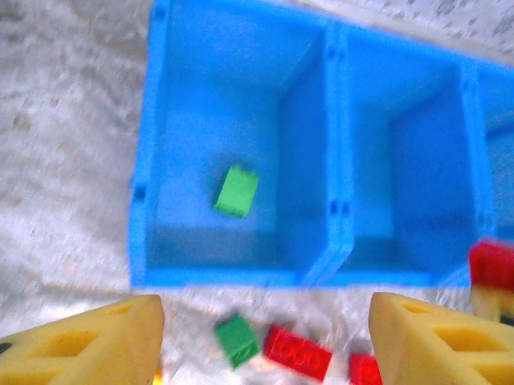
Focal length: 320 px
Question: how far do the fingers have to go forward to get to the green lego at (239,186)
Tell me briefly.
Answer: 20.9 cm or so.

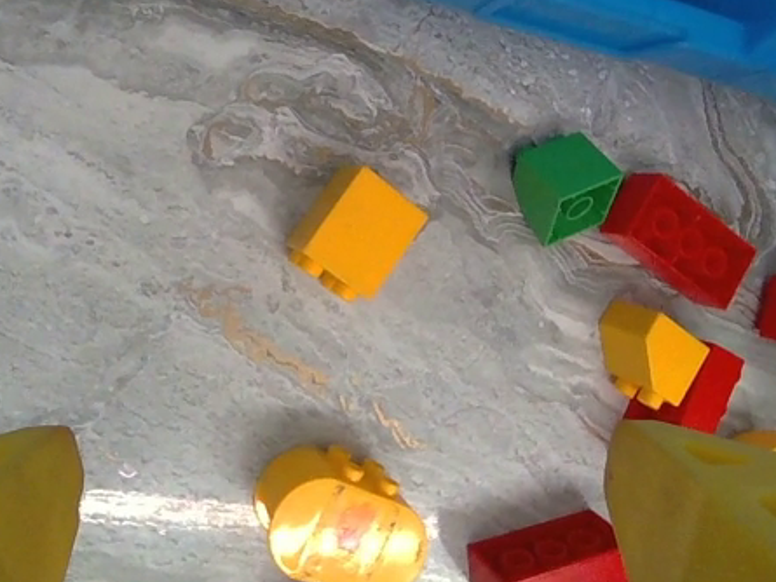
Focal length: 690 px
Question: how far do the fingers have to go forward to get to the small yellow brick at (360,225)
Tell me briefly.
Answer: 15.0 cm or so.

